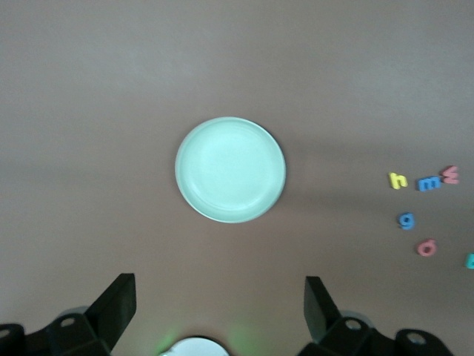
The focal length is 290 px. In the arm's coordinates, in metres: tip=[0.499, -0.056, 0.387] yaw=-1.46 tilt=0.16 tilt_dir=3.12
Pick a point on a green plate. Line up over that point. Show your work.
Green plate: at (229, 168)
Spot straight below the gripper: (238, 162)
Offset right in the picture ≈ -0.015 m
Offset up in the picture ≈ -0.012 m
Picture right, in the arm's axes = (cos(yaw), sin(yaw)) = (cos(-1.46), sin(-1.46)) = (0.111, -0.994)
Picture up, in the arm's axes = (-sin(yaw), cos(yaw)) = (0.994, 0.111)
Move = offset right · picture right + offset up · picture up = -0.015 · (0.111, -0.994) + (-0.012) · (0.994, 0.111) = (-0.014, 0.014) m
Goal = tip + move = (0.499, -0.056) + (-0.014, 0.014) = (0.485, -0.042) m
Distance to move = √((-0.014)² + 0.014²) = 0.01980 m
Already lined up (within 0.02 m)? 0.01980 < 0.02, so yes
